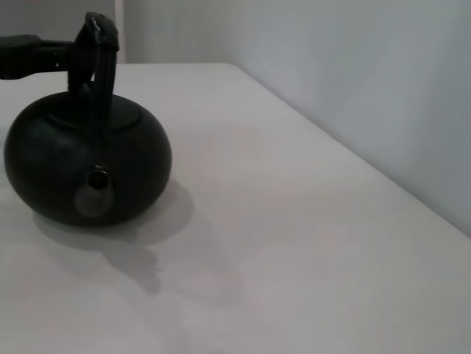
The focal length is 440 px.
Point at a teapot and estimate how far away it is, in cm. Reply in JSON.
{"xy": [87, 163], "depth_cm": 31.1}
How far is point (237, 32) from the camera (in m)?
0.761
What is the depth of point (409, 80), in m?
0.455
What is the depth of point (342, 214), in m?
0.426
